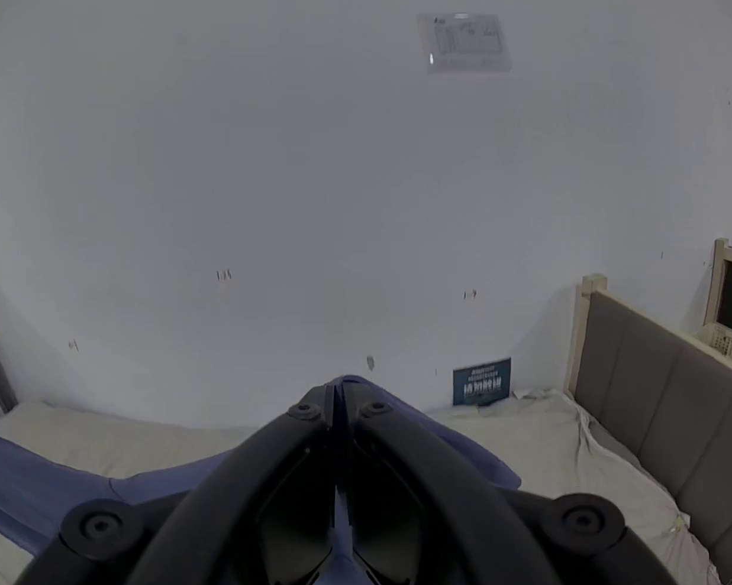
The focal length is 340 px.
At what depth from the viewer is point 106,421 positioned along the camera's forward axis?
873mm

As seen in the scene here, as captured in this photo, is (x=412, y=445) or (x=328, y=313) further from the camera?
(x=328, y=313)

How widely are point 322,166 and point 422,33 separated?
1.351 feet

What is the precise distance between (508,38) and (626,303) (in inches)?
28.09

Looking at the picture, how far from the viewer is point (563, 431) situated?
2.274 ft

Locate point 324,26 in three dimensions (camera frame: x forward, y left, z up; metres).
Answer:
(0.611, 0.089, 0.614)

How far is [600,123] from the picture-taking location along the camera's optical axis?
0.706 metres

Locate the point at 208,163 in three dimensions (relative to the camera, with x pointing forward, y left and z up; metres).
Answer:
(0.699, 0.377, 0.300)

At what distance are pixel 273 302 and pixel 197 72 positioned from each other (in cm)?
61.1

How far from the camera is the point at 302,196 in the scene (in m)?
0.737

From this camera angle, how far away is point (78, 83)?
586 mm

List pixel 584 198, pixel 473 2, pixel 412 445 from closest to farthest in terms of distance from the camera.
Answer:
pixel 412 445, pixel 473 2, pixel 584 198

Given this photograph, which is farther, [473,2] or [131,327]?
[131,327]

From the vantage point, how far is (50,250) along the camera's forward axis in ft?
2.430

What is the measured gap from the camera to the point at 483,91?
67.8 centimetres

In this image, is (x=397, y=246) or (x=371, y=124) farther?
(x=397, y=246)

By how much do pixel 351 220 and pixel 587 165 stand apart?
65.9cm

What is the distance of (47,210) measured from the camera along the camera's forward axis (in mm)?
699

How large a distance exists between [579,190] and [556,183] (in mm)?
80

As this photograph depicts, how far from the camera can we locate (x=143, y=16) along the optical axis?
21.55 inches

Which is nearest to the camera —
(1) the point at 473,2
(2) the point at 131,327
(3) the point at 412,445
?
(3) the point at 412,445

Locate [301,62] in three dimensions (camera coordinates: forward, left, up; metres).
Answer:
(0.637, 0.144, 0.525)

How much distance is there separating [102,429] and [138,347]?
1.138 ft
